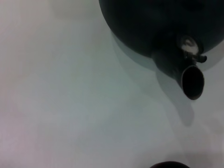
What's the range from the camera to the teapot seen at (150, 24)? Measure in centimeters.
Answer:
14.3
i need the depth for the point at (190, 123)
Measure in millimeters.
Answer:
196
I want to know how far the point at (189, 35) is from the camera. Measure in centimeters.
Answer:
13.7
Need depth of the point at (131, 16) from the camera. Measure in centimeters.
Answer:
14.7
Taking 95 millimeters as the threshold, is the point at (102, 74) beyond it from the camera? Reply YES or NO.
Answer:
YES
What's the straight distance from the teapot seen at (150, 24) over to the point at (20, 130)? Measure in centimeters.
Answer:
13.8
